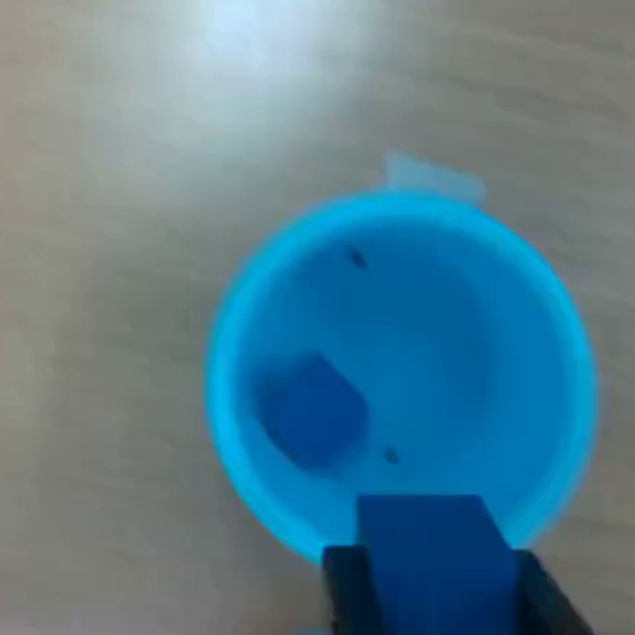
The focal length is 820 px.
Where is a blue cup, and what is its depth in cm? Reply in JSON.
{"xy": [442, 316], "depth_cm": 28.2}
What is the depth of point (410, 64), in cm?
28.1
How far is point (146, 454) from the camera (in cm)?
29.6
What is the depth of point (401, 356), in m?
0.286
